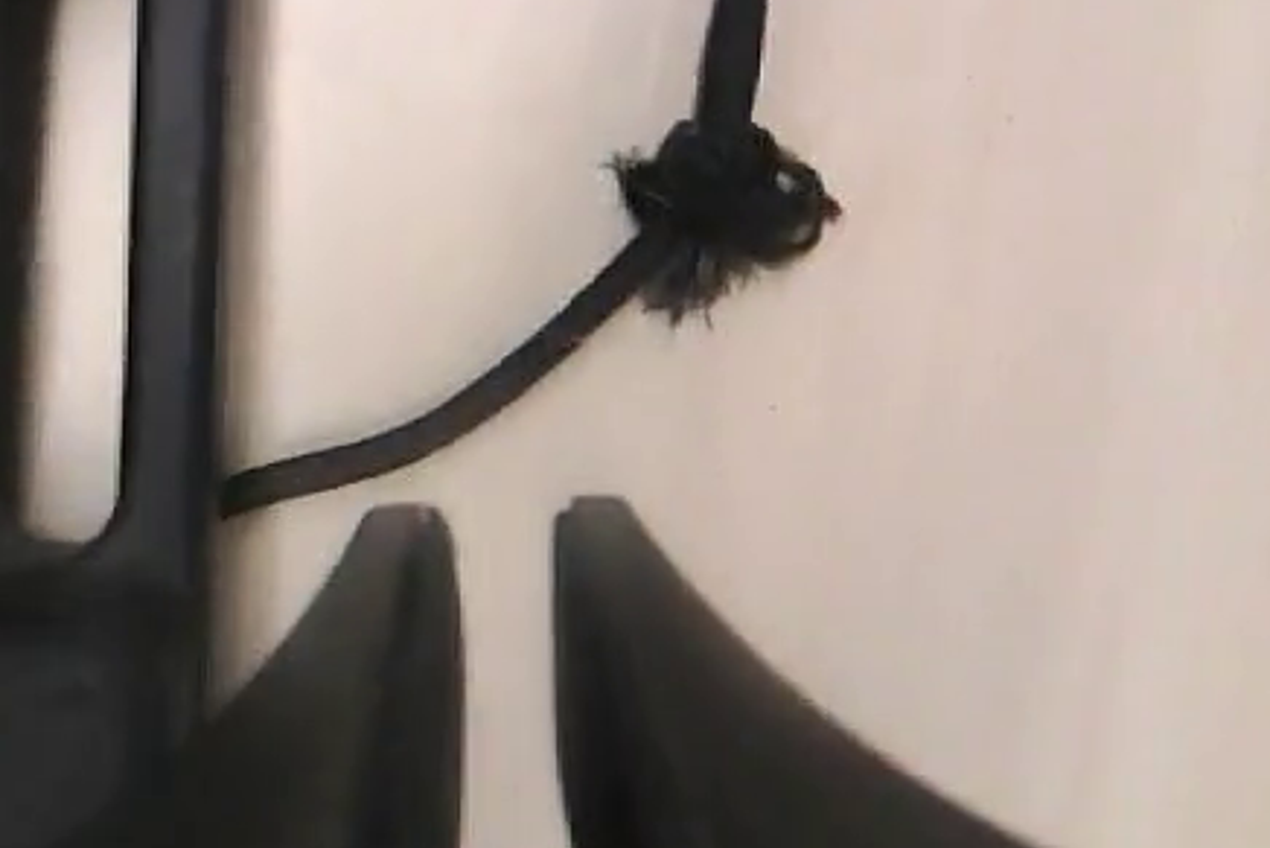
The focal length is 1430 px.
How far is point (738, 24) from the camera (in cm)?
24.3
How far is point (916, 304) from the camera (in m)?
0.249
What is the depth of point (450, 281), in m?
0.245
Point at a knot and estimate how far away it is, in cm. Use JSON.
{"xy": [729, 202], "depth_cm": 24.5}
